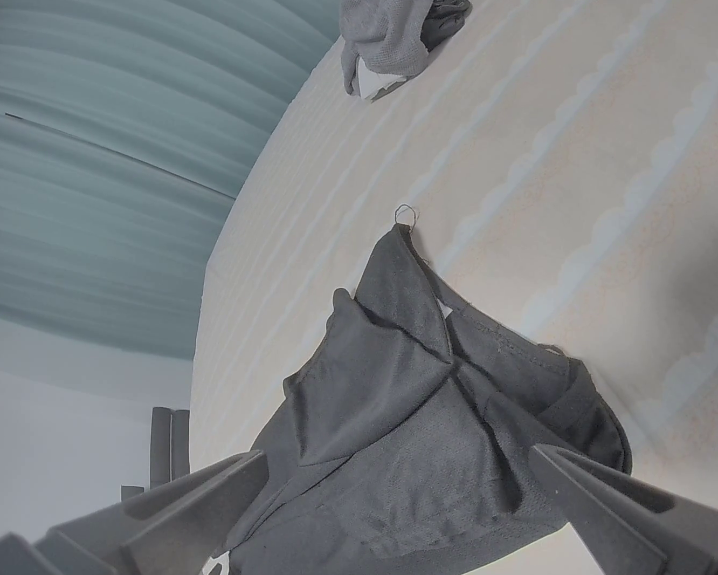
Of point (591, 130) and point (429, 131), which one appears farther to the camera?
point (429, 131)

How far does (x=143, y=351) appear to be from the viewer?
2.135 metres

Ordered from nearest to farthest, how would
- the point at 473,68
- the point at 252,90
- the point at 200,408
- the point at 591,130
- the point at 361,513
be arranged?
1. the point at 591,130
2. the point at 361,513
3. the point at 473,68
4. the point at 200,408
5. the point at 252,90

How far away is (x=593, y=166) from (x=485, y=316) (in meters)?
0.114

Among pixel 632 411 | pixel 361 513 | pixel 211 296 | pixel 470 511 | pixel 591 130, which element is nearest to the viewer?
pixel 632 411

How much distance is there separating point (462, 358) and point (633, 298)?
0.097m

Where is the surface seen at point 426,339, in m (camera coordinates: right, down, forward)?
(0.044, 0.034, 0.178)

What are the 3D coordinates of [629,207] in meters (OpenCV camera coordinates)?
(0.137, -0.046, 0.103)

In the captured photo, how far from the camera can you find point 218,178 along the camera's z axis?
1.443m

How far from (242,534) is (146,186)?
1.734 m

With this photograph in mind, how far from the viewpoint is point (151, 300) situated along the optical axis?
1.857 m

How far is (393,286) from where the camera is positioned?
21.3 centimetres

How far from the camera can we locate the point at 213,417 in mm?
618

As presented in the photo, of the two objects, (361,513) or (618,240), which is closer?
(618,240)

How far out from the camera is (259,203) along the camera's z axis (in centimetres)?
79.7

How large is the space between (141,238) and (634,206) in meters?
2.109

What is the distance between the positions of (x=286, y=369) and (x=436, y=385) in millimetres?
238

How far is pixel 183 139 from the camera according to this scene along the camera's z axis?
4.138 feet

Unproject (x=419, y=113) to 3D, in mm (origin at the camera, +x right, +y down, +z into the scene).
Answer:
(62, -196, 283)

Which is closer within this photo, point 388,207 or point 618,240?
point 618,240

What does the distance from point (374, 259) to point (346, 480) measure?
0.592 feet

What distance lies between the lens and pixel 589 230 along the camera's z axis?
4.69 inches

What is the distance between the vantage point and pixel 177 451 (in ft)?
5.598
